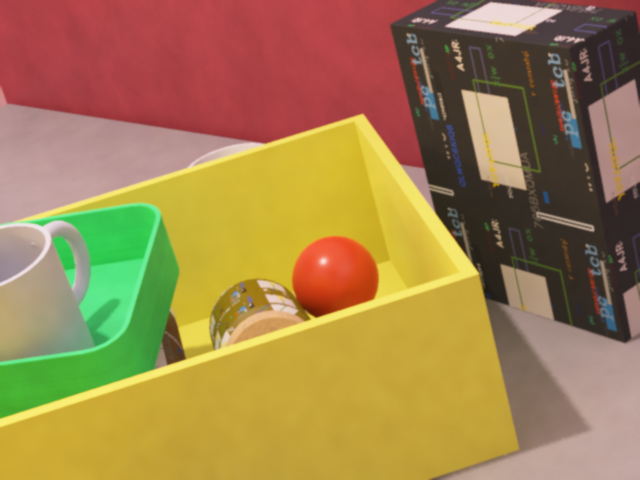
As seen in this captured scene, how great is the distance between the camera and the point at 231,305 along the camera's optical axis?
0.995m

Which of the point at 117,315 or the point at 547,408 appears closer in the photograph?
the point at 547,408

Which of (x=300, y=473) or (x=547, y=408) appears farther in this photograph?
(x=547, y=408)

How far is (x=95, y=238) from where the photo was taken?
1.060 metres

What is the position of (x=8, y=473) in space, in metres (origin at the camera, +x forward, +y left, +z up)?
(0.854, 0.173, -0.130)

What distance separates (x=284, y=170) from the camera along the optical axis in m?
1.131

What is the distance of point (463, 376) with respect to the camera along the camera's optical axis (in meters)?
0.887

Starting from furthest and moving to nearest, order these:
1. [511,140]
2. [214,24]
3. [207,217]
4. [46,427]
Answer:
1. [214,24]
2. [207,217]
3. [511,140]
4. [46,427]

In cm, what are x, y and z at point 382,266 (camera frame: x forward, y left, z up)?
(117.0, -4.8, -2.0)

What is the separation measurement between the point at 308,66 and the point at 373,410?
0.563 metres

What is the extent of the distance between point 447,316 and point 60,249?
0.322 metres

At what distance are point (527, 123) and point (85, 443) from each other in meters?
0.340

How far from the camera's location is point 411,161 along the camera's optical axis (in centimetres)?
134.5

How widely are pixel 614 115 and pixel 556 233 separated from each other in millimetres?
93

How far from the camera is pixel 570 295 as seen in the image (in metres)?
1.014

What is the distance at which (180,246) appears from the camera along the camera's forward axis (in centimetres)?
113.8

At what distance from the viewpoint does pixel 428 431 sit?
2.940ft
